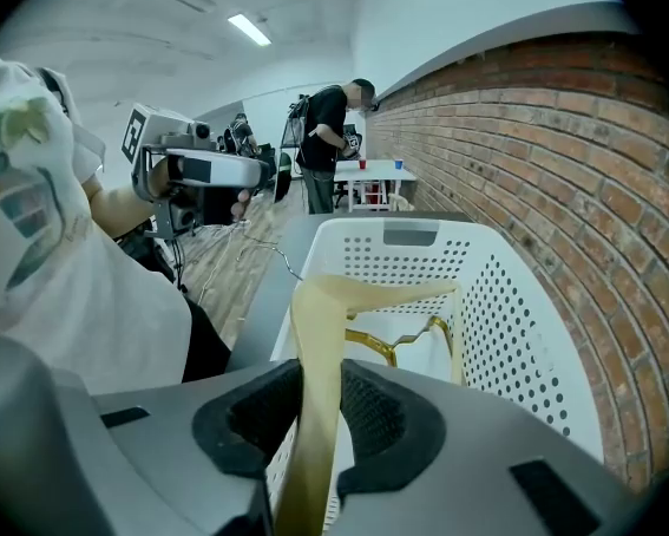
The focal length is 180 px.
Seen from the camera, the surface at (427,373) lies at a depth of 10.3 inches.
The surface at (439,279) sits 11.1 inches from the camera.
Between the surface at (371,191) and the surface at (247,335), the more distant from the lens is the surface at (371,191).
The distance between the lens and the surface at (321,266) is 8.9 inches.
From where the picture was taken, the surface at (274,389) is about 3.0 inches away.
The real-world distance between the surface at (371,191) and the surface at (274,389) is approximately 63.2 inches.
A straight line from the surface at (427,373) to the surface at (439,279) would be 6.4 inches long.
